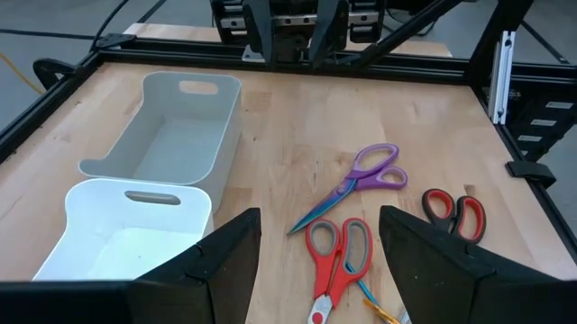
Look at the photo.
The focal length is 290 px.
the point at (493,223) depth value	350 millimeters
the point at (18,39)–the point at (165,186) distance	3095 millimeters
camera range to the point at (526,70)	557 millimeters
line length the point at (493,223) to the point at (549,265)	64 millimeters
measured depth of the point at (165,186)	275 millimeters
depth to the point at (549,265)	317 millimeters
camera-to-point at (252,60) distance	551 millimeters
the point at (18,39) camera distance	2330 millimeters
